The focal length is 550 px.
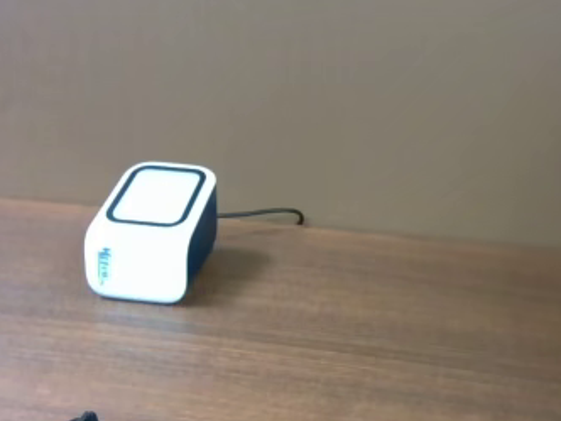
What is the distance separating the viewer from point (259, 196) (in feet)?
2.144

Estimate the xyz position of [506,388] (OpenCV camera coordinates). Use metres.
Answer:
(0.164, 0.130, 0.373)

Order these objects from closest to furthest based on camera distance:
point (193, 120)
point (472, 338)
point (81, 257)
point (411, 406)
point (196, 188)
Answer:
point (411, 406)
point (472, 338)
point (196, 188)
point (81, 257)
point (193, 120)

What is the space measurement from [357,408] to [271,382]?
65 mm

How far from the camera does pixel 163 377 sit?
39.8 cm

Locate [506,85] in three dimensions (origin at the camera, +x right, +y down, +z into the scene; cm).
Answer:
(23.0, -12.9, 54.0)

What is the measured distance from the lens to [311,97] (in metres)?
0.594

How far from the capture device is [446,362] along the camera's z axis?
1.323ft

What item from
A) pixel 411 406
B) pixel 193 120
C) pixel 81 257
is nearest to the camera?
pixel 411 406

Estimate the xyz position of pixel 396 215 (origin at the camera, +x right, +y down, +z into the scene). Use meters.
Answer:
(0.134, 0.006, 0.622)

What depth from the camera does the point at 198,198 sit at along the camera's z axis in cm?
51.5

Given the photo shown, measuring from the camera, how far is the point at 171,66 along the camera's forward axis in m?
0.617

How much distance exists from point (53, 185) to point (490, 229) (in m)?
0.523

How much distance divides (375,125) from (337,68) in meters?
0.072

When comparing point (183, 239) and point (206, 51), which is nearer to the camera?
point (183, 239)

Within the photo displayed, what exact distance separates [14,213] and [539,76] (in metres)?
0.596

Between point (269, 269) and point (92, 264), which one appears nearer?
point (92, 264)

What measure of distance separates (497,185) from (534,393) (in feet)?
0.893

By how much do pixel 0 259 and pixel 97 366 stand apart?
220mm

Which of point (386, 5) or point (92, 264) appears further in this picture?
point (386, 5)

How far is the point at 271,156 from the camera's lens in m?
0.631

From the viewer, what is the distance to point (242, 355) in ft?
1.378

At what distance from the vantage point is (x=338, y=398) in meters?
0.371
